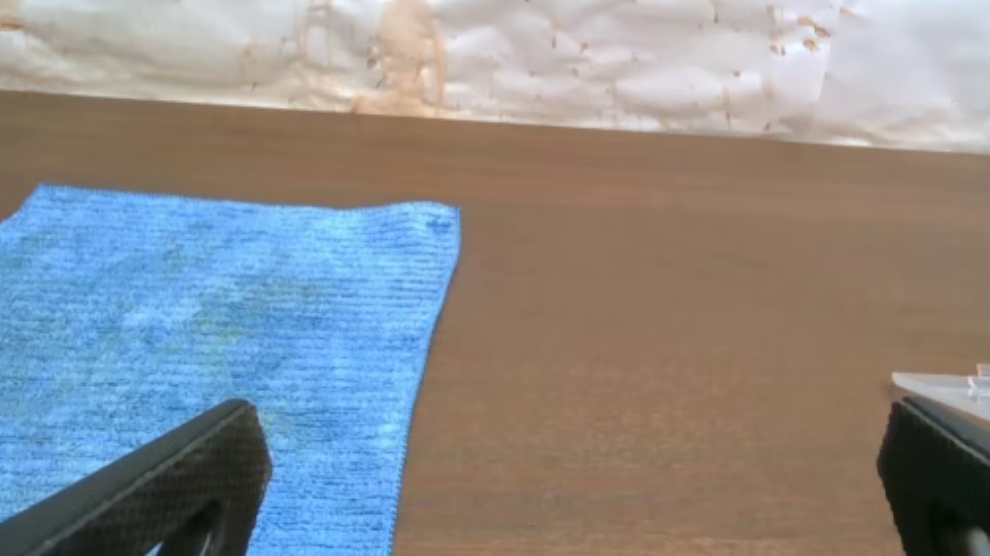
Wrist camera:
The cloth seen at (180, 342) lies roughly 31.2 cm from the fingertips.
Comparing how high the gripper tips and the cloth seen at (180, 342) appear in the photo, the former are lower.
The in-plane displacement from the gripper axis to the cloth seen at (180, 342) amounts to 21.1 cm left and 14.0 cm down.
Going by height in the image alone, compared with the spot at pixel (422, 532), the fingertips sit higher.
